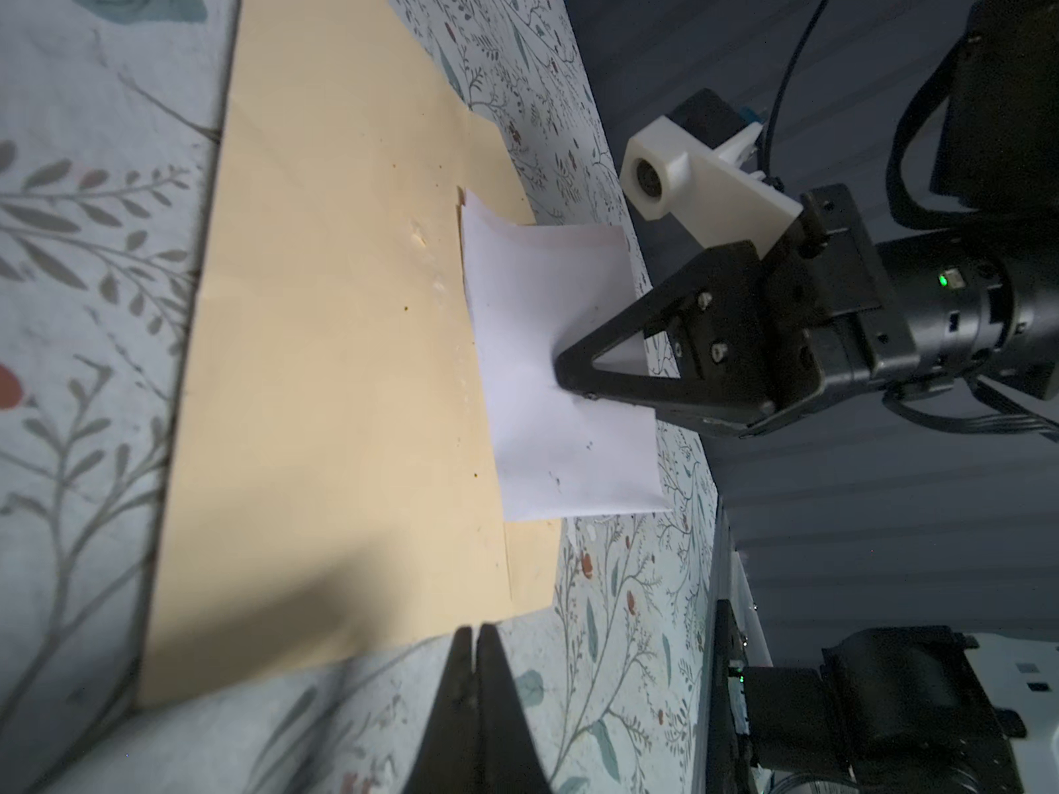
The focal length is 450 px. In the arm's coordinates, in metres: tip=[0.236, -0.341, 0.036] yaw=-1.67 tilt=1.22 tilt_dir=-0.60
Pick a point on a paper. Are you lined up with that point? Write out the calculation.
Paper: at (339, 544)
Spot straight below the gripper: (388, 656)
Offset right in the image ~ -0.019 m
Offset up in the image ~ 0.021 m
Image right, in the arm's axes = (cos(yaw), sin(yaw)) = (cos(-1.67), sin(-1.67)) = (-0.099, -0.995)
Image up, in the arm's axes = (-sin(yaw), cos(yaw)) = (0.995, -0.099)
Move = offset right * image right + offset up * image up = -0.019 * (-0.099, -0.995) + 0.021 * (0.995, -0.099) = (0.023, 0.017) m
New position = tip + move = (0.236, -0.341) + (0.023, 0.017) = (0.259, -0.324) m
Distance to move = sqrt(0.023**2 + 0.017**2) = 0.029 m
Lined up (within 0.02 m)? 0.029 >= 0.02, so no
